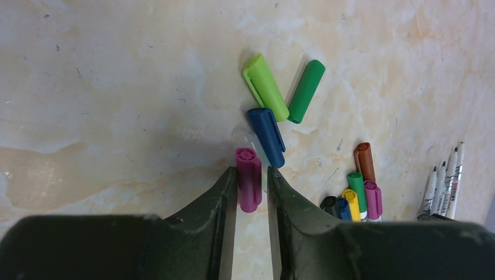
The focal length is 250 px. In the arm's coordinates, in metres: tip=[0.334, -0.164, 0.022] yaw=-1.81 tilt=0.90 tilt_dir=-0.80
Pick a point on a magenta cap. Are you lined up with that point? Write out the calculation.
Magenta cap: at (248, 187)
Going straight down, the gripper lands at: (251, 172)
Offset right in the picture ≈ -0.006 m
Offset up in the picture ≈ -0.007 m
Picture right, in the arm's axes = (cos(yaw), sin(yaw)) = (cos(-1.81), sin(-1.81)) = (-0.237, -0.972)
Picture up, in the arm's axes = (-sin(yaw), cos(yaw)) = (0.972, -0.237)
Move = offset right × picture right + offset up × picture up = -0.006 × (-0.237, -0.972) + (-0.007) × (0.972, -0.237) = (-0.005, 0.007) m
Goal = tip + move = (0.334, -0.164) + (-0.005, 0.007) = (0.329, -0.157) m
Distance to move = √((-0.005)² + 0.007²) = 0.009 m
Lined up (within 0.02 m)? 0.009 < 0.02, so yes
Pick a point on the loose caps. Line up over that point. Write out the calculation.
Loose caps: at (265, 88)
Going straight down, the gripper lands at: (251, 172)
Offset right in the picture ≈ 0.006 m
Offset up in the picture ≈ 0.050 m
Picture right, in the arm's axes = (cos(yaw), sin(yaw)) = (cos(-1.81), sin(-1.81)) = (-0.237, -0.972)
Picture up, in the arm's axes = (-sin(yaw), cos(yaw)) = (0.972, -0.237)
Move = offset right × picture right + offset up × picture up = 0.006 × (-0.237, -0.972) + 0.050 × (0.972, -0.237) = (0.047, -0.018) m
Goal = tip + move = (0.334, -0.164) + (0.047, -0.018) = (0.381, -0.182) m
Distance to move = √(0.047² + (-0.018)²) = 0.050 m
Already lined up (within 0.02 m)? 0.050 ≥ 0.02, so no
